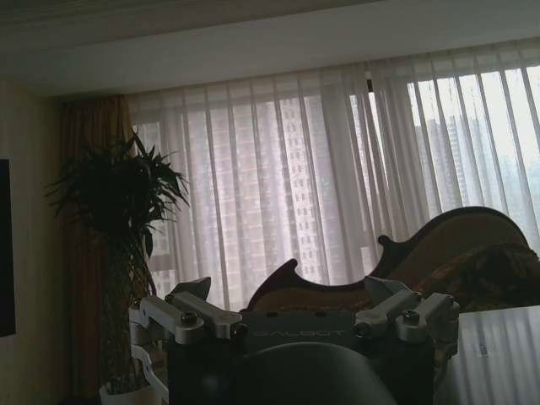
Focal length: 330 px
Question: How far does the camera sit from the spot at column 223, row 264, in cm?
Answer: Somewhere near 256.1 cm.

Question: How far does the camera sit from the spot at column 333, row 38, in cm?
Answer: Somewhere near 213.2 cm.

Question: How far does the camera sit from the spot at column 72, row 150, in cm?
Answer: Somewhere near 253.4 cm.

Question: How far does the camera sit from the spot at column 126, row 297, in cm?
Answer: Somewhere near 190.2 cm.

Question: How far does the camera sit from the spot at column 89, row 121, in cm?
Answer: Somewhere near 255.6 cm.

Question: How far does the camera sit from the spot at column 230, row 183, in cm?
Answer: Somewhere near 263.1 cm.

